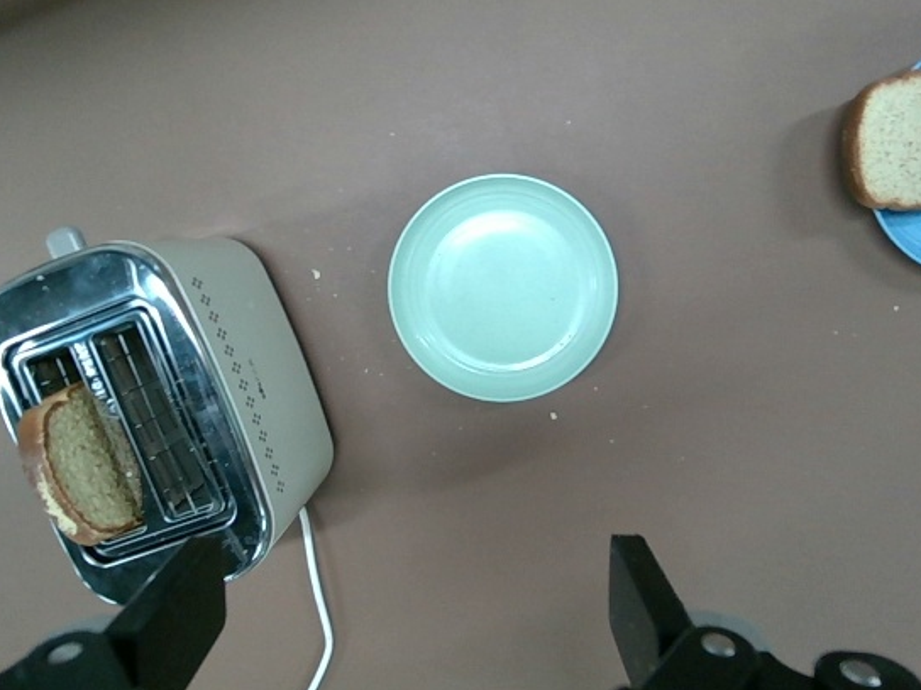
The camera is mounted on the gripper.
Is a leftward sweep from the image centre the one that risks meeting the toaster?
Yes.
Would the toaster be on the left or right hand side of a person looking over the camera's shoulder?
Left.
